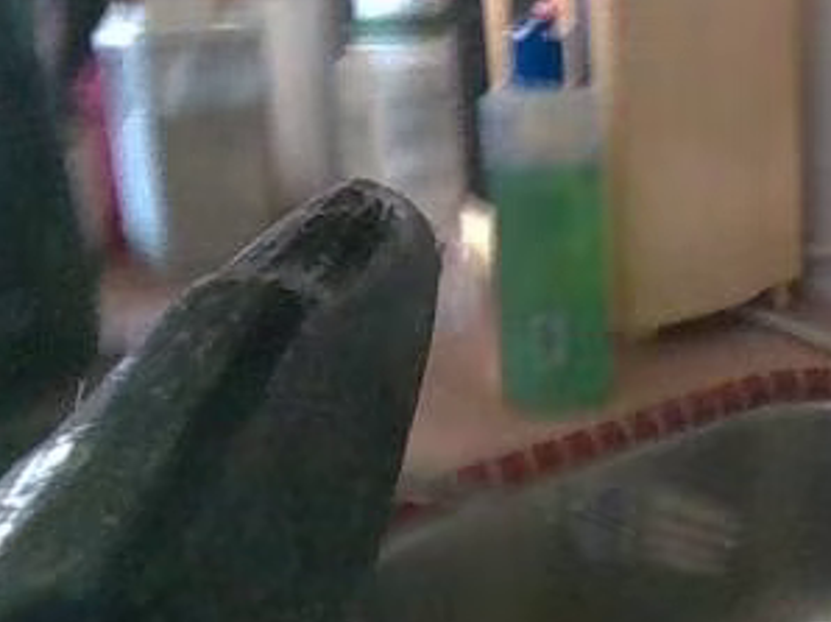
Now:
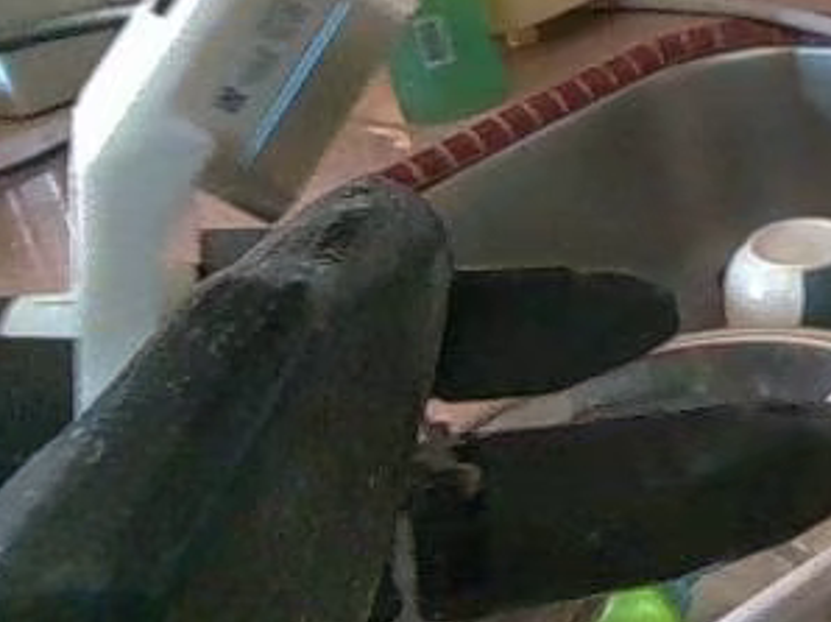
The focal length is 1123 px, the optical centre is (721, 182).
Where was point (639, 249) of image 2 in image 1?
[706, 590]
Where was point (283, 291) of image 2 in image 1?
on the gripper
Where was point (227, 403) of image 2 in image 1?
on the gripper
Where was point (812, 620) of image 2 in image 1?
out of view
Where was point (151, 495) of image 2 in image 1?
on the gripper
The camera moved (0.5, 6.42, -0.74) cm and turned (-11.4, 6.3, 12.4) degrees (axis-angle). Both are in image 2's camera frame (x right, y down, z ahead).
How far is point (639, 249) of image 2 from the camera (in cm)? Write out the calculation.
Match in image 1: (706, 590)
Lens distortion: small
Without the rotation = (706, 590) rotated by (11.4, -6.3, -12.4) degrees = (647, 361)
Parallax in y = 361 - 249 = 112 px
Pixels from centre = 361 - 182 = 179 px
Depth = (focal length * move down - pixels from centre * move ahead) / parallax = (1123 * 6.42 - 179 * (-0.74)) / 112 = (7209.66 - (-132.46)) / 112 = 7342.12 / 112 = 65.6 cm
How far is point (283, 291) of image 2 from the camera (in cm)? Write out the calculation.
Match in image 1: it moves with the camera, so can't triangulate
Estimated depth ≈ 7.3 cm
